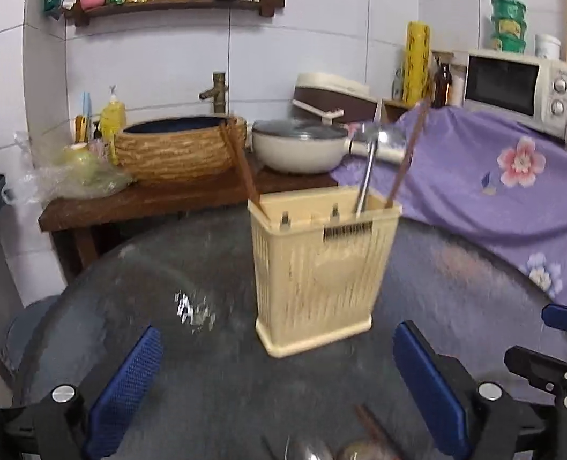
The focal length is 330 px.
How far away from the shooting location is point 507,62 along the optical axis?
2.721ft

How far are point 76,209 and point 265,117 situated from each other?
2.618ft

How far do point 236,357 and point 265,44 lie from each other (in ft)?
3.749

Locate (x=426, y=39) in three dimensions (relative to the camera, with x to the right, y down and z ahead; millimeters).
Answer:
(594, -791, 1099)

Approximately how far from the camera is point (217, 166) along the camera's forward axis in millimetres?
836

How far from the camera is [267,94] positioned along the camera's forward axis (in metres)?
1.198

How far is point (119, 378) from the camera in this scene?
7.8 cm

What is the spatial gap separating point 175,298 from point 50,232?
22.24 inches

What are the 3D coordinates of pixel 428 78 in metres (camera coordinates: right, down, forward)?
(0.606, -0.633, 1.174)

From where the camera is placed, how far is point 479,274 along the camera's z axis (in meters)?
0.496

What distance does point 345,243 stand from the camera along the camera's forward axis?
304mm

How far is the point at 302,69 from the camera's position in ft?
3.941

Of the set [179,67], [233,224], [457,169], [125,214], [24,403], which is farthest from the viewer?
[179,67]

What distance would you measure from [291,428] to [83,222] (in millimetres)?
680

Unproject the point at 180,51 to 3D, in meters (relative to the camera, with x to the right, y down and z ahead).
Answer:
(-0.363, -0.639, 1.009)

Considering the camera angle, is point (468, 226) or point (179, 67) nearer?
point (468, 226)

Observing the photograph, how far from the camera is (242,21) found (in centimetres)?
103.4

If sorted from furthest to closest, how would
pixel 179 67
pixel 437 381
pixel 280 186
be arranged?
pixel 179 67
pixel 280 186
pixel 437 381

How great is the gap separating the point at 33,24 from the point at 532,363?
1064 millimetres

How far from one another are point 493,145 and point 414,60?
20.71 inches

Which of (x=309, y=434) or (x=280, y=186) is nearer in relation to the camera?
(x=309, y=434)

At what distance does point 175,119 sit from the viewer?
103.5cm

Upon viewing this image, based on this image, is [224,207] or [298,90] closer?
[224,207]
